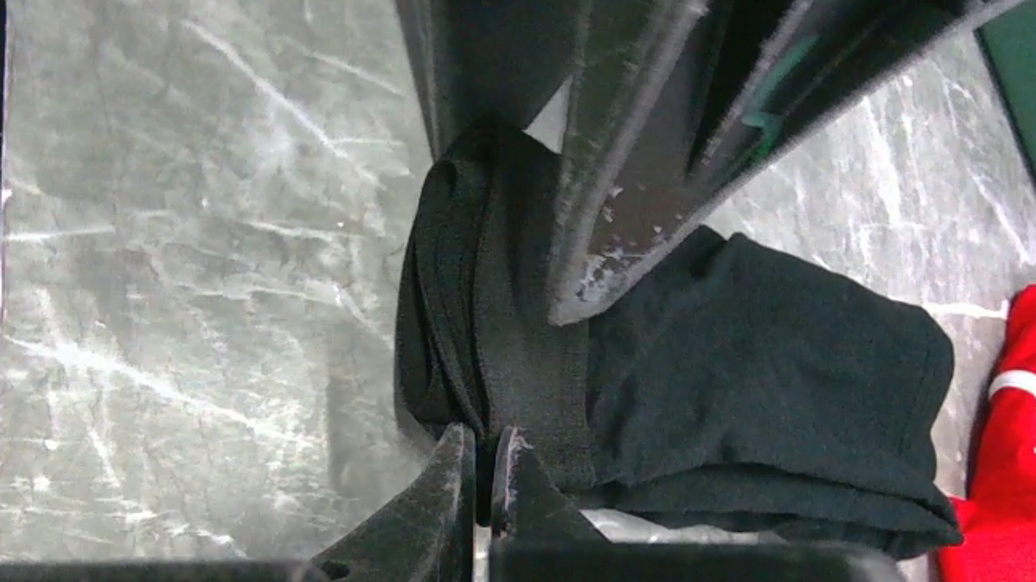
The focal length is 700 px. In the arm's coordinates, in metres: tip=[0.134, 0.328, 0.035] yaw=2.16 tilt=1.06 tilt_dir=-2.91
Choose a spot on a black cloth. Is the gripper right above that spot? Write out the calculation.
Black cloth: at (725, 408)
Going straight down, the gripper lands at: (438, 443)
Error right in the image ≈ 0.085 m
Error up in the image ≈ 0.009 m
Image right, in the arm's axes = (cos(yaw), sin(yaw)) = (cos(2.16), sin(2.16)) = (-0.556, 0.831)
Image up, in the arm's axes = (-sin(yaw), cos(yaw)) = (-0.831, -0.556)
Move = error right × image right + error up × image up = 0.085 × (-0.556, 0.831) + 0.009 × (-0.831, -0.556) = (-0.055, 0.066) m
Target = tip + move = (0.134, 0.328) + (-0.055, 0.066) = (0.079, 0.394) m
Length of the move = √((-0.055)² + 0.066²) = 0.086 m
Lined up (within 0.02 m)? 0.086 ≥ 0.02, so no
